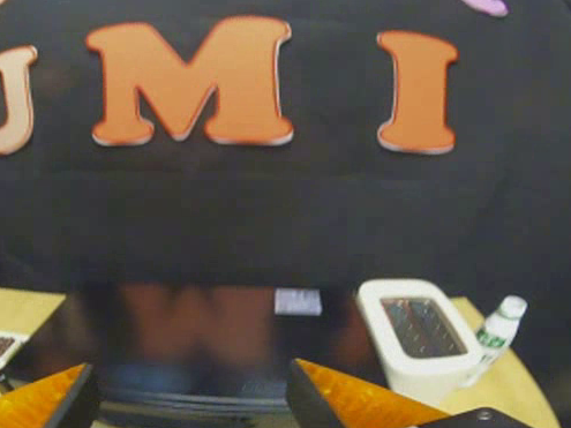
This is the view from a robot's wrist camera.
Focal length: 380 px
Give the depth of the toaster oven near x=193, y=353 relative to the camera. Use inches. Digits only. 16
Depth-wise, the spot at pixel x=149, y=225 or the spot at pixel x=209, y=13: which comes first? spot at pixel x=209, y=13
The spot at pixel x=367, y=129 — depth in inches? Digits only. 29
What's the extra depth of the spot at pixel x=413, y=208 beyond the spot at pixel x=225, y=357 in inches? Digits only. 16
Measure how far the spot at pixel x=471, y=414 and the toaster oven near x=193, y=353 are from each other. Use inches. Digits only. 15
